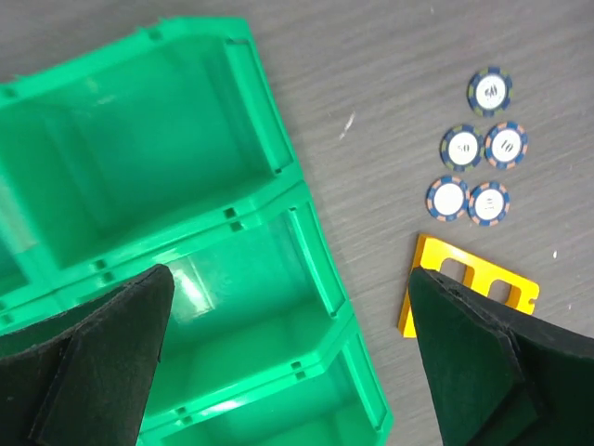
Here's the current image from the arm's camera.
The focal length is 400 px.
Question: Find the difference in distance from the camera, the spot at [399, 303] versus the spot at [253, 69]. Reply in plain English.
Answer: That's about 9 centimetres.

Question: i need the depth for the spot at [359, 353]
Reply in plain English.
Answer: Somewhere near 34 centimetres.

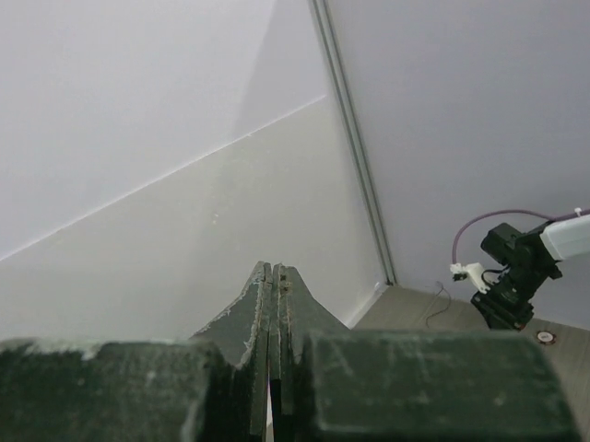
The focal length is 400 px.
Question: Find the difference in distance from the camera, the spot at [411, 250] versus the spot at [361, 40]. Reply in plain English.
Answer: That's about 21 centimetres.

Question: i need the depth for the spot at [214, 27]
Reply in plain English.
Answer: Somewhere near 72 centimetres.

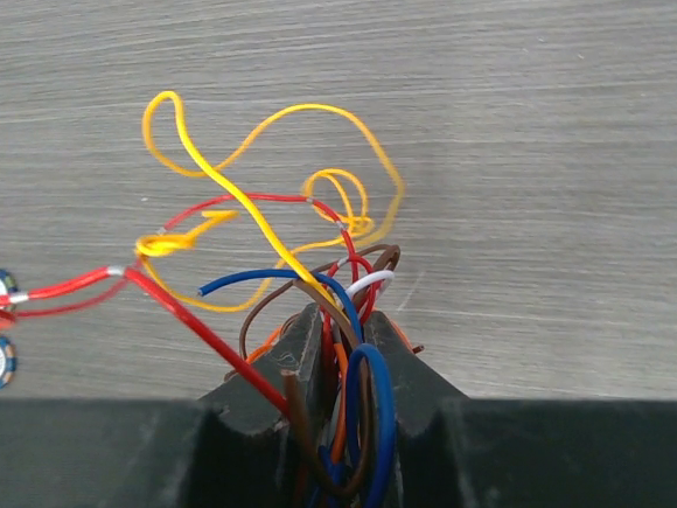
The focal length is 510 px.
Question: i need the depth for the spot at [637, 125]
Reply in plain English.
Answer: Somewhere near 26 centimetres.

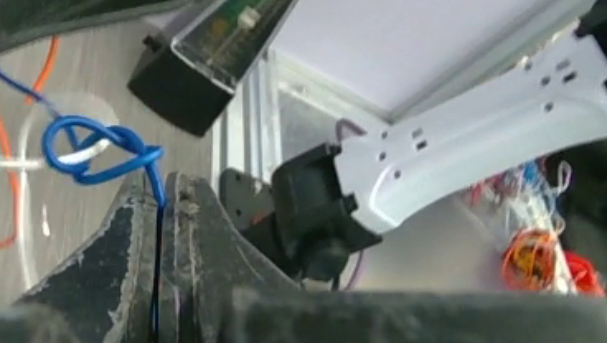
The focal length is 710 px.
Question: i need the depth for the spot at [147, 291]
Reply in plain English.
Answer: Somewhere near 8 centimetres.

